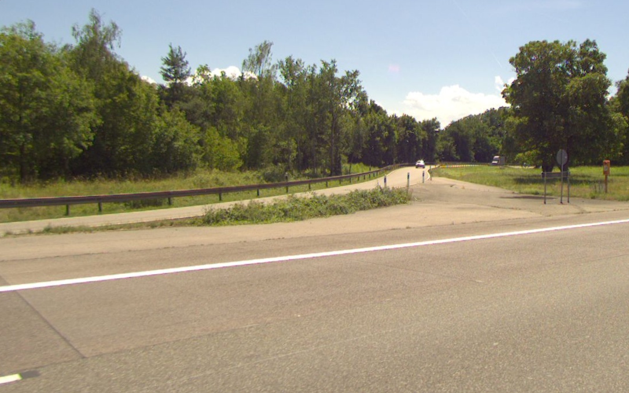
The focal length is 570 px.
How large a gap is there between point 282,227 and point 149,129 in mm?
29282

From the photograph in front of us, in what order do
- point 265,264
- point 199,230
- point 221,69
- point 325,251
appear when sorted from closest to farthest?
point 265,264, point 325,251, point 199,230, point 221,69

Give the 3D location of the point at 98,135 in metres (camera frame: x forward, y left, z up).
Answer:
(43.10, 15.33, 4.24)

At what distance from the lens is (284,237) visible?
1339 centimetres

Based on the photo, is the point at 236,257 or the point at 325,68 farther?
the point at 325,68

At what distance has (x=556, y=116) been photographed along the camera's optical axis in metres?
45.8

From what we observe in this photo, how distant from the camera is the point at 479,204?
80.6 ft

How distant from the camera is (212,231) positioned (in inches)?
582

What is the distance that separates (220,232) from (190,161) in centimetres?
3498

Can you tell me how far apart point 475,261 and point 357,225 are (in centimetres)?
680

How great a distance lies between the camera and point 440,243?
462 inches

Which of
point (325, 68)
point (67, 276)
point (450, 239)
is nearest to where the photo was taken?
point (67, 276)

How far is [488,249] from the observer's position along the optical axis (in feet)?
35.6

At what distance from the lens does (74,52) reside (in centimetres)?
4108

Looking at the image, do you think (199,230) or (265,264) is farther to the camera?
(199,230)

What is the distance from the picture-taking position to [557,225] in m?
15.7

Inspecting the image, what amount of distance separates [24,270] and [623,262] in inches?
374

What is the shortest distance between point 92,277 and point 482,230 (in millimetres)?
9284

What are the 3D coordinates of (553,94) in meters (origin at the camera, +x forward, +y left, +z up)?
(47.04, -20.47, 8.43)

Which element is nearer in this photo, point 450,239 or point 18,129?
point 450,239

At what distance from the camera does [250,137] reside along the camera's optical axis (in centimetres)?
6176

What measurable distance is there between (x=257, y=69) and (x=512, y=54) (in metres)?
28.4

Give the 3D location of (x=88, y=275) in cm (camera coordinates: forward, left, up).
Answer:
(870, 320, -107)
